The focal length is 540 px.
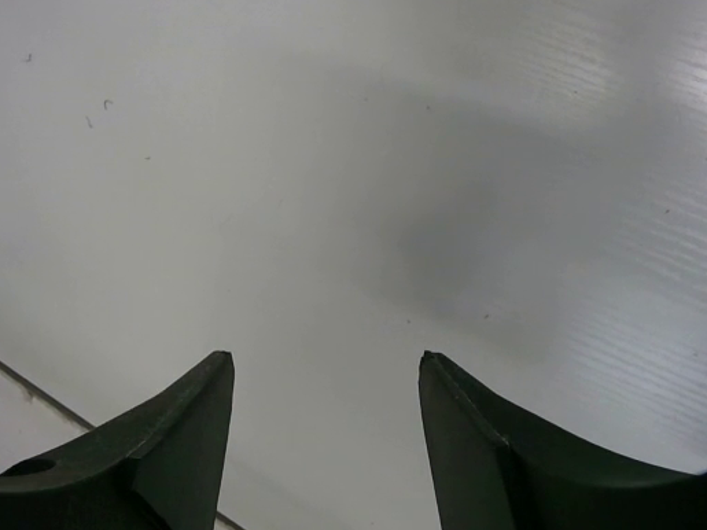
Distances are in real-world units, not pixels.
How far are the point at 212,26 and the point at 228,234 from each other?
0.370 feet

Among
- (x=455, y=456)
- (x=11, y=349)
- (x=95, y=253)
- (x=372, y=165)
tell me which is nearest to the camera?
(x=455, y=456)

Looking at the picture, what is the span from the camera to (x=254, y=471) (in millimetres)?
382

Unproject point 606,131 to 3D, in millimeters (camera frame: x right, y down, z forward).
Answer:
(101, -53, 221)

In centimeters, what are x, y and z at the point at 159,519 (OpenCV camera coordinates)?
(-3.1, 4.1, 8.3)

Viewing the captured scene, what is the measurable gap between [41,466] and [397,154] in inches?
8.47

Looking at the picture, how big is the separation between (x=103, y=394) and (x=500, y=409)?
1.363 feet

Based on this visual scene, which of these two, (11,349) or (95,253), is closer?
(95,253)

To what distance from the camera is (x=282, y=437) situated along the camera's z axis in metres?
0.358

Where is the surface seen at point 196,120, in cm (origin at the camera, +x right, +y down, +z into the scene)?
(-8.9, -8.2, 30.5)

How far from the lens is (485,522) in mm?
86

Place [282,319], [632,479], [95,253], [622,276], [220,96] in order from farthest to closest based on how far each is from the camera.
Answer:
[95,253] > [282,319] > [220,96] > [622,276] > [632,479]

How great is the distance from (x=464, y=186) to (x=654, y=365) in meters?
0.116

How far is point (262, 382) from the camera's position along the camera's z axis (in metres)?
0.349

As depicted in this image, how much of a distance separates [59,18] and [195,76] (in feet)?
0.349

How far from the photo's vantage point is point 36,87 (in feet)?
1.155

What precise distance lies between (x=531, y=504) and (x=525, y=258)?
0.195 metres

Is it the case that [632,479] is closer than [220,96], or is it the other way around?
[632,479]

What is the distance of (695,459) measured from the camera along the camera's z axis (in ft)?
0.807

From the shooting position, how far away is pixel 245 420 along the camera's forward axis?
369 mm

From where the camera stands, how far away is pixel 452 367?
127 millimetres

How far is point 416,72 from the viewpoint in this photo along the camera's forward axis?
0.245 metres

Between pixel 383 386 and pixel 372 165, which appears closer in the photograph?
pixel 372 165
